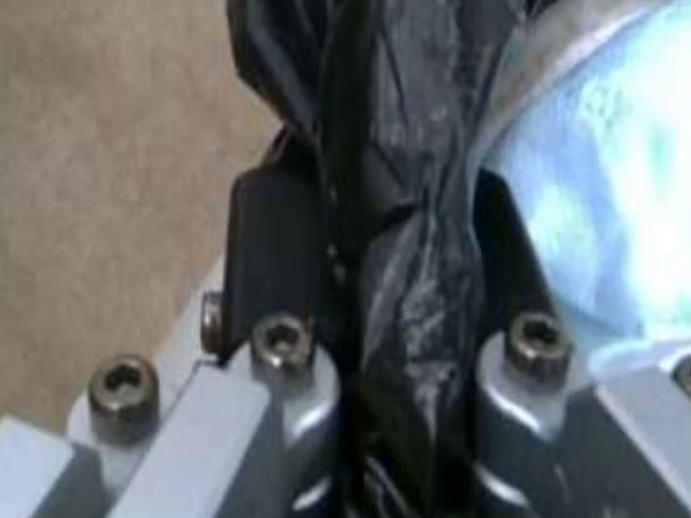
So how far is the point at (103, 345) from the point at (204, 234)? (Unit: inches) Return JSON.
=> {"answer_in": 4.5}
Guess how far the point at (204, 234) is from the lens. (Unit: inches) Return JSON.
=> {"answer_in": 24.8}
Please report the distance between the lens and the point at (44, 116). (Unit: inches) Return JSON.
=> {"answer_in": 22.8}
Between the point at (126, 276) and the point at (86, 125), how far is it? (Unit: inches) Return JSON.
=> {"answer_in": 3.8}
How far off is the point at (21, 228) from the point at (217, 93)? (Unit: inches) Return JSON.
=> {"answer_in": 8.1}
Give me the depth of the point at (21, 228). (Unit: inches) Return JSON.
=> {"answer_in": 21.3}
What's the camera depth reading for the point at (217, 93)? (Unit: inches) Return JSON.
=> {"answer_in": 26.9}
